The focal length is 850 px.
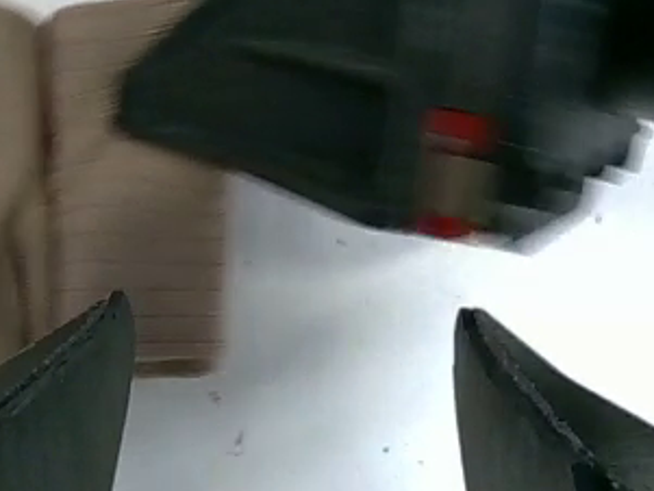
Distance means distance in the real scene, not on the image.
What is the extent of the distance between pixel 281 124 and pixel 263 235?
3.24 inches

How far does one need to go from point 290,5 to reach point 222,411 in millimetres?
121

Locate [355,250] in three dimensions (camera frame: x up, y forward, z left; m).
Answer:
(-0.001, 0.248, -0.008)

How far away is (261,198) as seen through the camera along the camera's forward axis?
0.234 m

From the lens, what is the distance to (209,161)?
0.168 m

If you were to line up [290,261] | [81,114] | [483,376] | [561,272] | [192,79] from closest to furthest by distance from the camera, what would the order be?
1. [483,376]
2. [192,79]
3. [81,114]
4. [290,261]
5. [561,272]

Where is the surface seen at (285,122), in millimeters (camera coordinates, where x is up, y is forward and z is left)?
(22, 155, 8)

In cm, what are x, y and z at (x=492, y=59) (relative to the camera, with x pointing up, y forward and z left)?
(2.5, 11.4, -2.2)

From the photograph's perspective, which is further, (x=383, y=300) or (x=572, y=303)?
(x=572, y=303)

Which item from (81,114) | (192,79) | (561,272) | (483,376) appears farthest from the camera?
(561,272)

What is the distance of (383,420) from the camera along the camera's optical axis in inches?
10.00

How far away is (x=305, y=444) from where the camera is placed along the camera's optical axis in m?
0.242

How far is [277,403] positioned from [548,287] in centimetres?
10.3

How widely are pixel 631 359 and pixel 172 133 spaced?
7.94 inches

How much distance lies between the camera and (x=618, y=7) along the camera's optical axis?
114mm

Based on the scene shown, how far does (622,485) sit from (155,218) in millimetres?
135

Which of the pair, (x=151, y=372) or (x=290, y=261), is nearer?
(x=151, y=372)

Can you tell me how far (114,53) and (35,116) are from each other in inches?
1.24

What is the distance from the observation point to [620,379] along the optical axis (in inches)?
11.82

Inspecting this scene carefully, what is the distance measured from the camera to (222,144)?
0.164 metres

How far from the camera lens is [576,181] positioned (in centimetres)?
14.4

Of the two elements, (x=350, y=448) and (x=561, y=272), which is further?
(x=561, y=272)

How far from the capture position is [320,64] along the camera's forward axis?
5.72 inches
